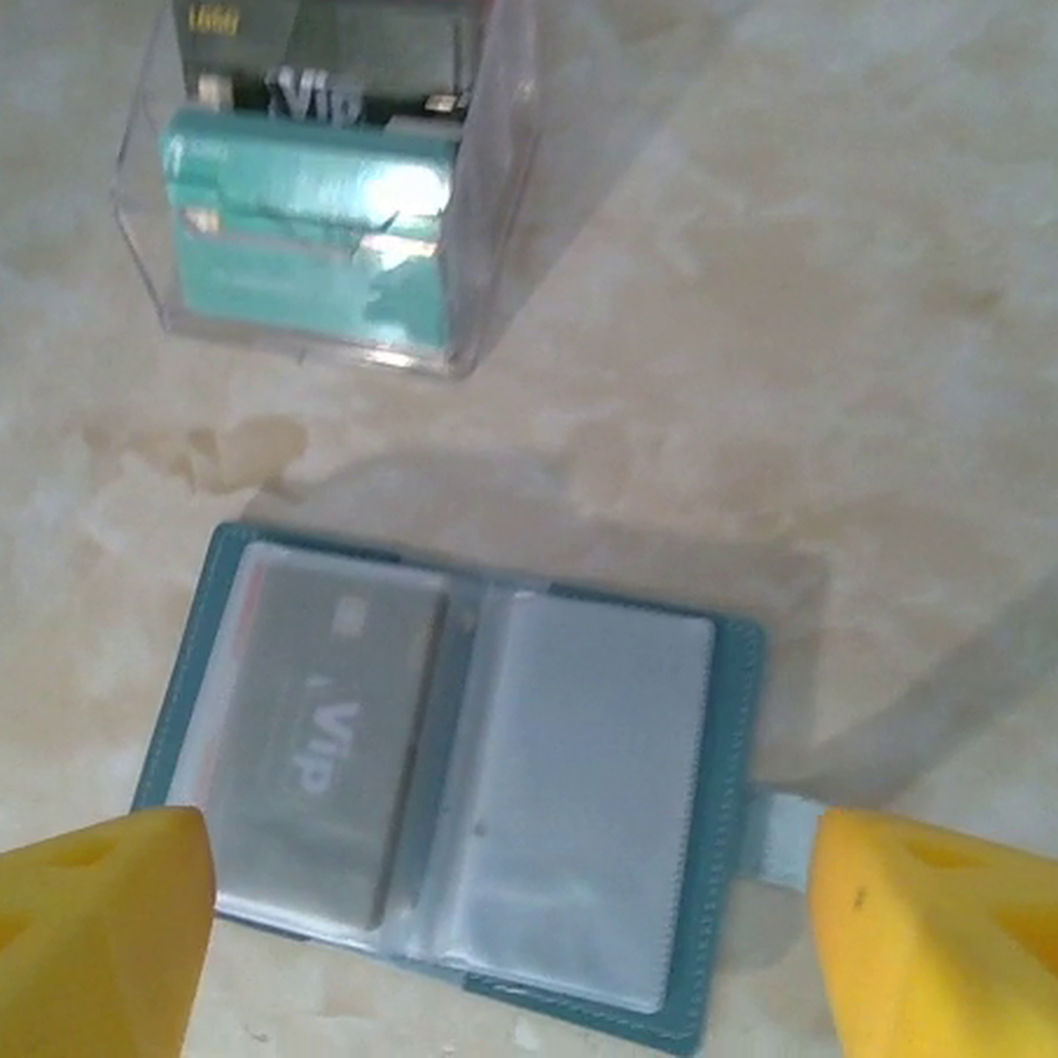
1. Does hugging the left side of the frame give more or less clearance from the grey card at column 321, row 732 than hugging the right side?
Less
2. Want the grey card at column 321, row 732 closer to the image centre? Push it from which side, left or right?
Left
